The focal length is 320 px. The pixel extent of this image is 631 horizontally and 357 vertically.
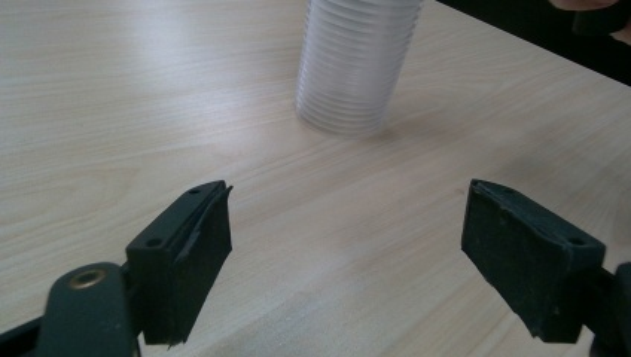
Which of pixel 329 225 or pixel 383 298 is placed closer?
pixel 383 298

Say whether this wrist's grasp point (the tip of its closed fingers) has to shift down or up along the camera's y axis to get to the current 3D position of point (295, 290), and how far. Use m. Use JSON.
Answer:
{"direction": "down", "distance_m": 0.043}

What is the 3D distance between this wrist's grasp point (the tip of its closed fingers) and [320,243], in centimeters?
5.9

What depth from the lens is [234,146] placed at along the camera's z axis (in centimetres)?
20.9

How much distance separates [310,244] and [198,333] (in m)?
0.064

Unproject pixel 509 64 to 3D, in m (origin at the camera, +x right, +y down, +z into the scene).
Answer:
(0.243, -0.143, 0.401)

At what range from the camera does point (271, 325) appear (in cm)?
13.3

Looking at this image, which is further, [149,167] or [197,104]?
[197,104]

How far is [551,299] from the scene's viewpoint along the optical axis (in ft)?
0.218

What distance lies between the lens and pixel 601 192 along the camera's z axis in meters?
0.237

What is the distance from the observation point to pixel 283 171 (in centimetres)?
20.0

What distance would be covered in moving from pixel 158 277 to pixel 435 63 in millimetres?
376

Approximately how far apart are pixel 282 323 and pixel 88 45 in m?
0.285

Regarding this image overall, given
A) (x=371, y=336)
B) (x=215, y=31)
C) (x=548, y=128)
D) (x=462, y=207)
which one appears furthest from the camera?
(x=215, y=31)

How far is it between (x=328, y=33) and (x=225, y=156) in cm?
9.7

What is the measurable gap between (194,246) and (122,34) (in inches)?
12.09

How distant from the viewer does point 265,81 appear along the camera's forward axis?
0.275 m

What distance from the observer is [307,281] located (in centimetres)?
15.0

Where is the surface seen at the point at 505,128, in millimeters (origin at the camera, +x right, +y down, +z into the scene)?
(167, -44, 283)

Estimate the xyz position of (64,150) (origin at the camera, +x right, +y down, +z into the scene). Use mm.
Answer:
(-143, -16, 183)

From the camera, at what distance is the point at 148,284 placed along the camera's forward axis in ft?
0.212

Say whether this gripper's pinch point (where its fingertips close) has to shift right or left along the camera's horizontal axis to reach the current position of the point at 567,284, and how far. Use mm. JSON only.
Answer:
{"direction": "right", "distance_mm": 41}

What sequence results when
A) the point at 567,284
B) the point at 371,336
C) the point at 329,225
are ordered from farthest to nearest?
the point at 329,225
the point at 371,336
the point at 567,284

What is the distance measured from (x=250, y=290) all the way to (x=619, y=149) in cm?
34.6

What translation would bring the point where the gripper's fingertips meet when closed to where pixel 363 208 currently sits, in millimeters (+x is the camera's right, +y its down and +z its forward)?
(18, 10, 75)

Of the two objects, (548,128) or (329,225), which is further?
(548,128)

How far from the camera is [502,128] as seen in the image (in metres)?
0.282
